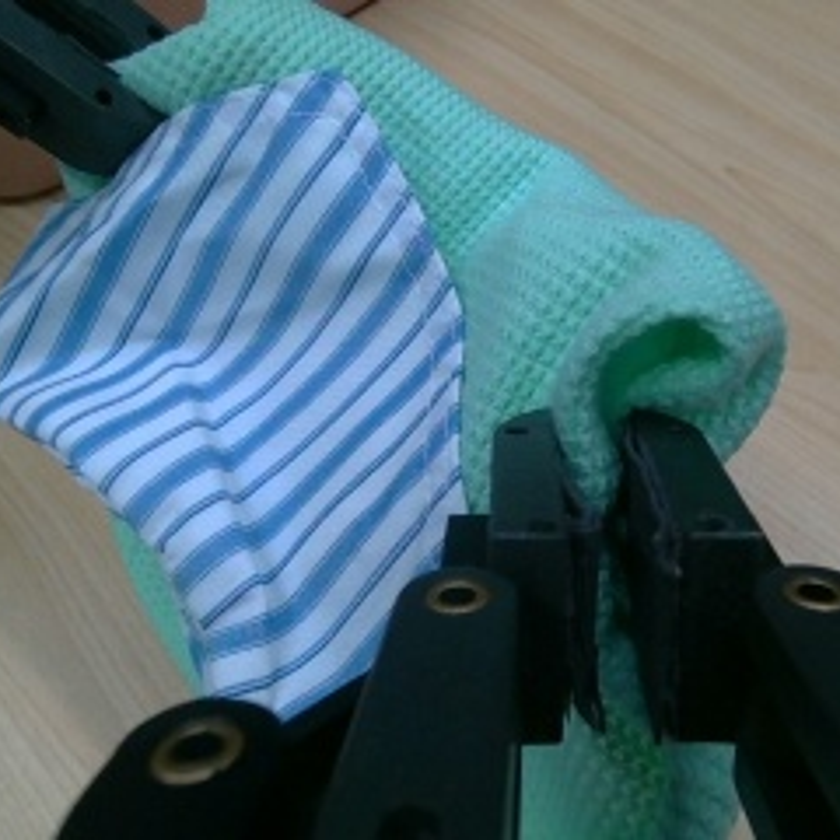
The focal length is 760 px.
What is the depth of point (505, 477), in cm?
8.6
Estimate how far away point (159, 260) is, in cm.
12.7
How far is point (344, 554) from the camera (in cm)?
11.9
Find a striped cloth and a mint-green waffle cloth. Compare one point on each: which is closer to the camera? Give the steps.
Striped cloth: pixel (211, 344), depth ≈ 13.5 cm
Mint-green waffle cloth: pixel (624, 323), depth ≈ 9.3 cm
Depths: 9.3 < 13.5
Answer: mint-green waffle cloth
